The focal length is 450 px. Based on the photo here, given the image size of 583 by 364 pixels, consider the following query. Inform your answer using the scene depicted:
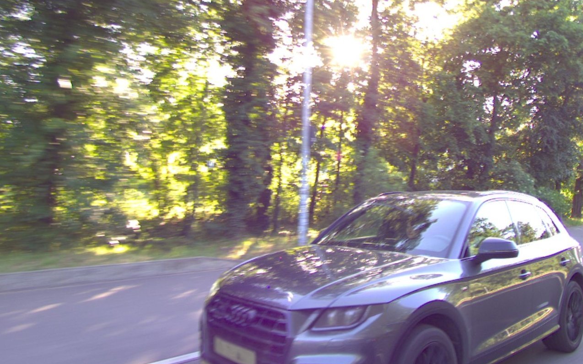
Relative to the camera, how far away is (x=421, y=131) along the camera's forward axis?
24305 millimetres

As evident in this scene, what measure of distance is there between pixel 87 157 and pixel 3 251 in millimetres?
2477

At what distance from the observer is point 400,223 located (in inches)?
211

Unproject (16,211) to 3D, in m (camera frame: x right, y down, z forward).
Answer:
(-5.44, 0.58, 9.00)

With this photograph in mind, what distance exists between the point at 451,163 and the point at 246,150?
52.6ft

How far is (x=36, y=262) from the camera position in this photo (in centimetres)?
846

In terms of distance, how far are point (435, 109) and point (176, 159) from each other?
44.2 ft

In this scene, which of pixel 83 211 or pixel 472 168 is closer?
pixel 83 211

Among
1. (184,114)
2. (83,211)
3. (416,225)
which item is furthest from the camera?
(184,114)

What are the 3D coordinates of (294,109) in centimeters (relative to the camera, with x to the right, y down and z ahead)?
(9, -217, 1431)

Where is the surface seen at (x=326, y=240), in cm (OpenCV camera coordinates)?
(33, 55, 438)

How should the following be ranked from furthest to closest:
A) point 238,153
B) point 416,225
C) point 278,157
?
point 278,157 > point 238,153 > point 416,225

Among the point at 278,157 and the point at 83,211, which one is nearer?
the point at 83,211

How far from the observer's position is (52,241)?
9.20 meters

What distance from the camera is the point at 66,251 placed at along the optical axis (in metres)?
9.39

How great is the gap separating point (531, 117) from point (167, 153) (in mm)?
21643

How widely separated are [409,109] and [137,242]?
13.5m

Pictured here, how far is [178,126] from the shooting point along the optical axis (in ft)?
59.1

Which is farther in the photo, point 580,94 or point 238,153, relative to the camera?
point 580,94

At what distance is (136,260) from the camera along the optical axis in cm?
946

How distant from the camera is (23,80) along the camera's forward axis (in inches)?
351

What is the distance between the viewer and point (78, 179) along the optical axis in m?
9.81

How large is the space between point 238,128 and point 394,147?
9.65 meters
